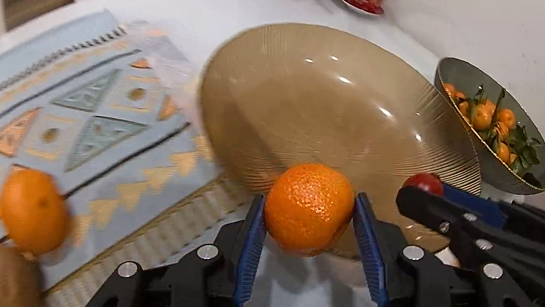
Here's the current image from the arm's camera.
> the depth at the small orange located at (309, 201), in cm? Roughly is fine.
Close to 11 centimetres.
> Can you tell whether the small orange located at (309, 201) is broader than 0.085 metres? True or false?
False
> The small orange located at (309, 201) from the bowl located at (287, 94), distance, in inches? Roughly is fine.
Approximately 8 inches.
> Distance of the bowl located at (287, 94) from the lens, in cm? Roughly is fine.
I'd say 30 centimetres.
